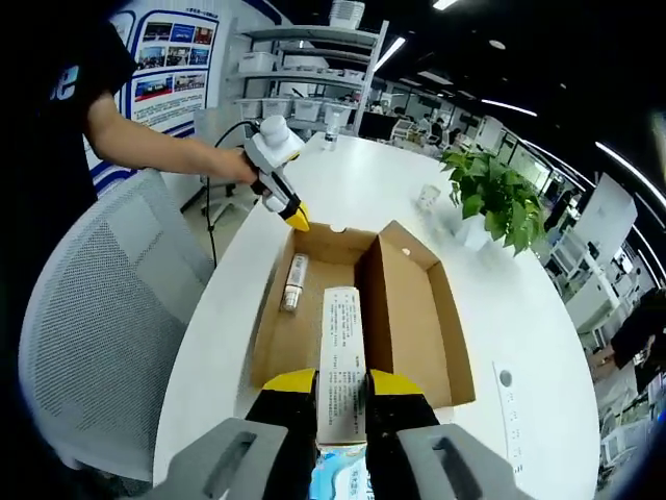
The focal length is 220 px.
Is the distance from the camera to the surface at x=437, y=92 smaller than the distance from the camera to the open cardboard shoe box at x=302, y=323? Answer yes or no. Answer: No
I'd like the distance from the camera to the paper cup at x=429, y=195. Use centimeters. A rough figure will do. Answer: 70 centimeters
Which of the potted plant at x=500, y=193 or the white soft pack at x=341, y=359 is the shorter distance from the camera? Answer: The white soft pack
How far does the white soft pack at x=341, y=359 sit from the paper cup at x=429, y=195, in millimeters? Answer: 723 millimeters
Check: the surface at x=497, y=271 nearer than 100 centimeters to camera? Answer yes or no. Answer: Yes
